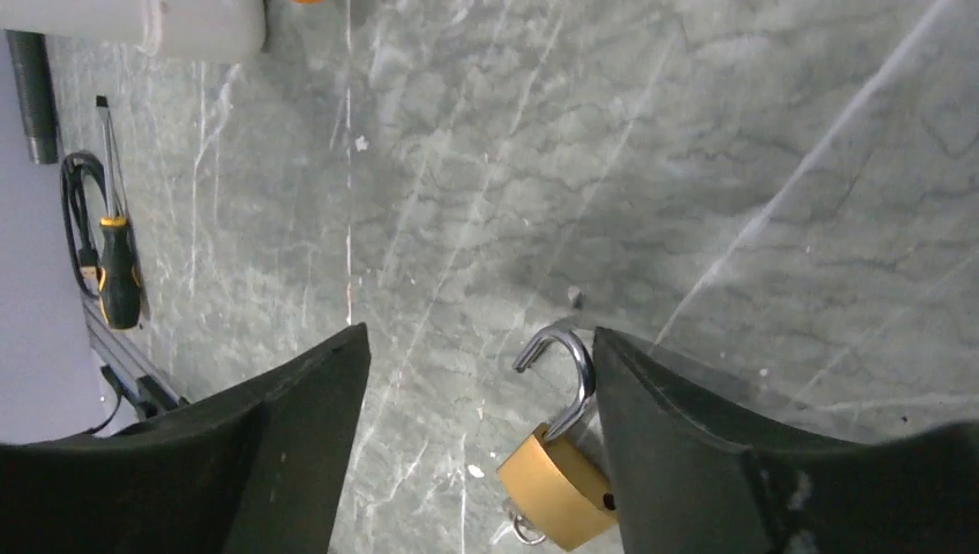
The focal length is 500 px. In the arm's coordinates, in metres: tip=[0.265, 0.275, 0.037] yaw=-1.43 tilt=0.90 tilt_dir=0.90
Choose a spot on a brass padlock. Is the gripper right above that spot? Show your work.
Brass padlock: pixel (558, 488)
Where the gripper would land: (532, 315)
Error right in the image ~ 0.021 m
Error up in the image ~ -0.049 m
Image right, in the arm's axes = (cos(yaw), sin(yaw)) = (cos(-1.43), sin(-1.43)) = (0.140, -0.990)
Image up, in the arm's axes = (-sin(yaw), cos(yaw)) = (0.990, 0.140)
Move = error right * image right + error up * image up = 0.021 * (0.140, -0.990) + (-0.049) * (0.990, 0.140) = (-0.046, -0.028) m
New position = tip + move = (0.265, 0.275) + (-0.046, -0.028) = (0.219, 0.247) m
Distance to move = sqrt((-0.046)**2 + (-0.028)**2) = 0.054 m
Lined up (within 0.02 m)? 0.054 >= 0.02, so no
